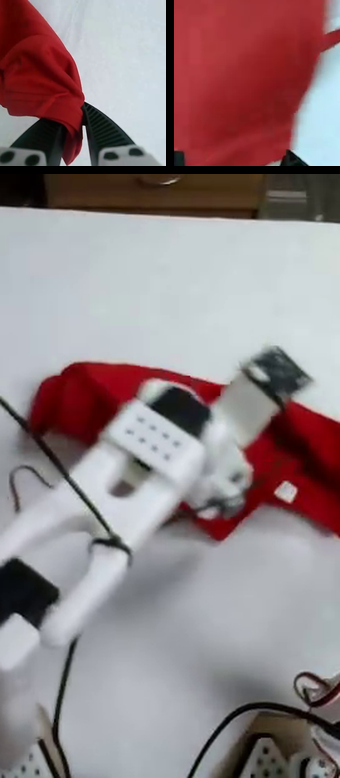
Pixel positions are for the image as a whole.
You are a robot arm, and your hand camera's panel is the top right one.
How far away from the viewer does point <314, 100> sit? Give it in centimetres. Roughly 16.1 centimetres.
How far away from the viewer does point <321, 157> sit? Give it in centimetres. Roughly 16.5 centimetres.
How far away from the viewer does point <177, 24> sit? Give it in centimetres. Roughly 15.2 centimetres.
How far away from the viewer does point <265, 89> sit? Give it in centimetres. Roughly 15.7 centimetres.
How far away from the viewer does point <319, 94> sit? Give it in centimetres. Roughly 16.0 centimetres.
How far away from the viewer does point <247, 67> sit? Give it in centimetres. Roughly 15.3 centimetres.
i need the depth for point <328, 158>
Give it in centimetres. Roughly 16.5 centimetres.
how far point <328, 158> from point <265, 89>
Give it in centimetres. Roughly 4.4 centimetres.
